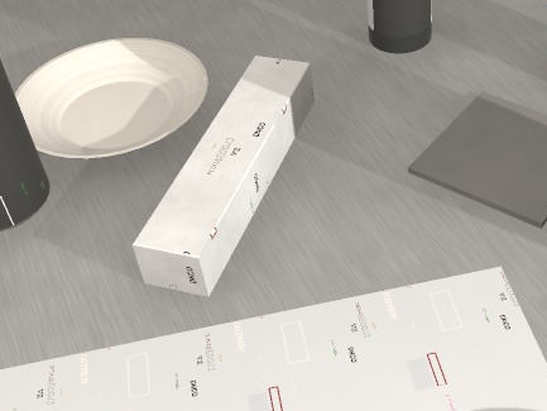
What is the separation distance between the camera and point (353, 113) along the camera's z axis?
0.639 meters

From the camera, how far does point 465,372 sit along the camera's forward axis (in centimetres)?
46.7

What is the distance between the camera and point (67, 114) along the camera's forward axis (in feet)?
2.193

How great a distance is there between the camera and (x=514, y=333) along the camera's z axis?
18.97 inches

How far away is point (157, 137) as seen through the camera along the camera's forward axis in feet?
2.001

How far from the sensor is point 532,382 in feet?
1.502

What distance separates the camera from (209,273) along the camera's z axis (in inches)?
20.54
